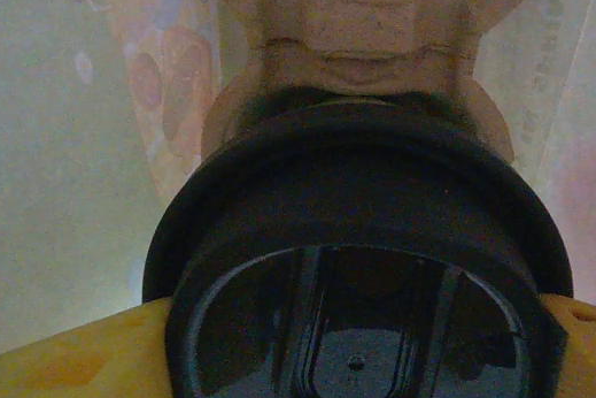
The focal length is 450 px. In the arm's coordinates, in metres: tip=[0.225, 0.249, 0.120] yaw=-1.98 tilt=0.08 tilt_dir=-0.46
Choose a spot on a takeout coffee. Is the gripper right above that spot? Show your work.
Takeout coffee: pixel (357, 311)
Spot straight below the gripper: (359, 322)
Offset right in the image ~ -0.001 m
Offset up in the image ~ 0.014 m
Image right, in the arm's axes = (cos(yaw), sin(yaw)) = (cos(-1.98), sin(-1.98)) = (-0.398, -0.917)
Image up, in the arm's axes = (-sin(yaw), cos(yaw)) = (0.917, -0.398)
Move = offset right * image right + offset up * image up = -0.001 * (-0.398, -0.917) + 0.014 * (0.917, -0.398) = (0.013, -0.005) m
Goal = tip + move = (0.225, 0.249) + (0.013, -0.005) = (0.238, 0.244) m
Length of the move = sqrt(0.013**2 + (-0.005)**2) = 0.014 m
Lined up (within 0.02 m)? 0.014 < 0.02, so yes
